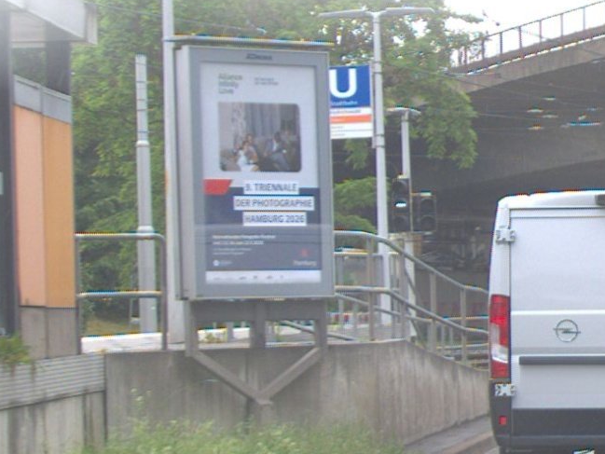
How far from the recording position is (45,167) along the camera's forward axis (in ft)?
71.8

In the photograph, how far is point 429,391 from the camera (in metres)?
27.5

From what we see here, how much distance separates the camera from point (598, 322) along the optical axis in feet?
73.2

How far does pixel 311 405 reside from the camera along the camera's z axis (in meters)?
25.4

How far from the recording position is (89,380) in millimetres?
22787

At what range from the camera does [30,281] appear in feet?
70.3

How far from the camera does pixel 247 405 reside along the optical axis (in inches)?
985

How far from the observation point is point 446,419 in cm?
2894

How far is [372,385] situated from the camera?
25.8 metres
